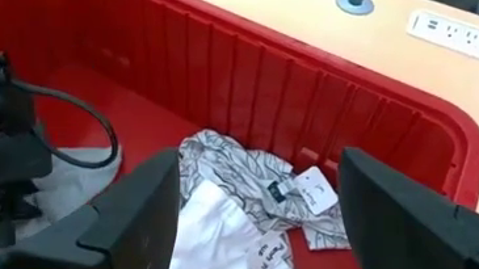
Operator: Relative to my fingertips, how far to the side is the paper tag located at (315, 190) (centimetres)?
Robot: From here, 10.3 centimetres to the right.
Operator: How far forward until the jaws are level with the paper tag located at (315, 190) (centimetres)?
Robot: Close to 33.7 centimetres.
